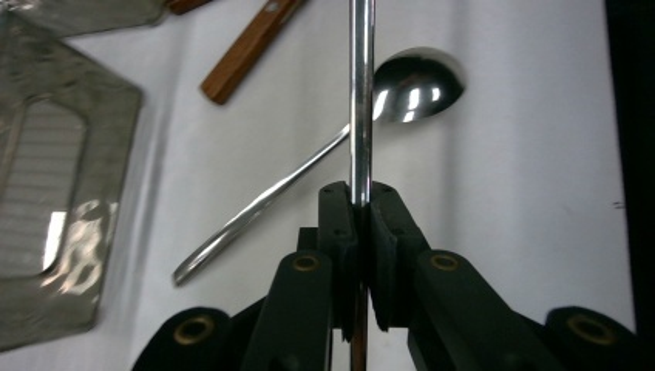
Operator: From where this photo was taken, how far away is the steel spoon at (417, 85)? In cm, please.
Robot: Approximately 14.8 cm
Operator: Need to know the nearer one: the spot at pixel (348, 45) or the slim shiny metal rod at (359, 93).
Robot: The slim shiny metal rod at (359, 93)
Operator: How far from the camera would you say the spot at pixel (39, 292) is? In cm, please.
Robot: Approximately 15.7 cm
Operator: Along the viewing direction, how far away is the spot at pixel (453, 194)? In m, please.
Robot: Approximately 0.147 m
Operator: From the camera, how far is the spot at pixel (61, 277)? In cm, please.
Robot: Approximately 16.7 cm
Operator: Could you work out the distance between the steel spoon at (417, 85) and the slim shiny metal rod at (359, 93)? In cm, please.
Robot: Approximately 7.4 cm
